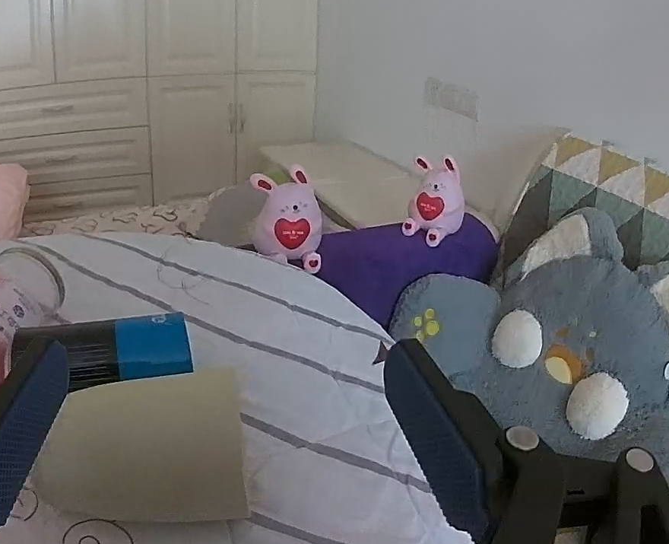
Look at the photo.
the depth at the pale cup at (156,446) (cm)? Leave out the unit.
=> 18
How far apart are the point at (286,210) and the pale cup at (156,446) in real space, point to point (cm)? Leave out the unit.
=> 57
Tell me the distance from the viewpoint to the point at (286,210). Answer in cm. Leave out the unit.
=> 73
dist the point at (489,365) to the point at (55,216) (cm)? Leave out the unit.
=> 187
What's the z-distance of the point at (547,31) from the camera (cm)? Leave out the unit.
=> 99
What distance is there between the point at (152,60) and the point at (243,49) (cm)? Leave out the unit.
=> 41
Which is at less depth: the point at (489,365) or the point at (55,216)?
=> point at (489,365)
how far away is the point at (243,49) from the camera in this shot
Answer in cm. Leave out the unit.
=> 189
